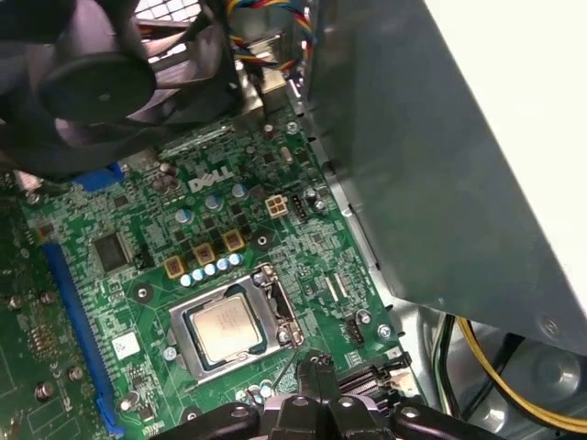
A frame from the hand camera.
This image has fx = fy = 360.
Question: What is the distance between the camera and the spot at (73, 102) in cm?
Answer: 11.7

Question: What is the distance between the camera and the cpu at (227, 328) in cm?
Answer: 20.2

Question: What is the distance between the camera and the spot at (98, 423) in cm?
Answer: 18.3

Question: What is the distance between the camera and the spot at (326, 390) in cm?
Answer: 12.0

